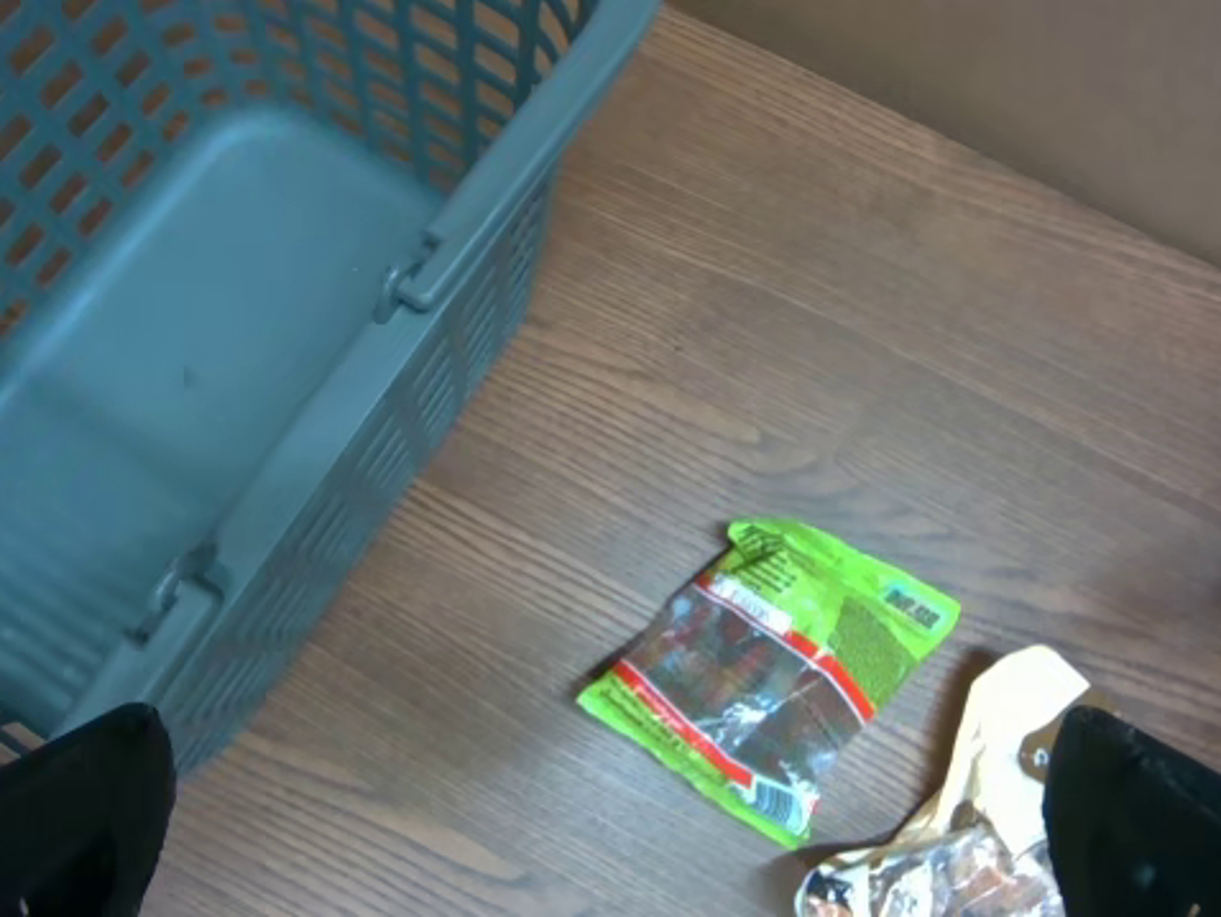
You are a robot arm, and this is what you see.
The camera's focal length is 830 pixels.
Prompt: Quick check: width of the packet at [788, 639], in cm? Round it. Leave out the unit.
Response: 12

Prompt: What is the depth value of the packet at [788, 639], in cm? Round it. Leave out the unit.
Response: 44

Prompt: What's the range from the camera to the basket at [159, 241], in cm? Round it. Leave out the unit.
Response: 50

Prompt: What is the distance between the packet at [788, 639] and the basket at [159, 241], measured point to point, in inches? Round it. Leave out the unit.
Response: 17

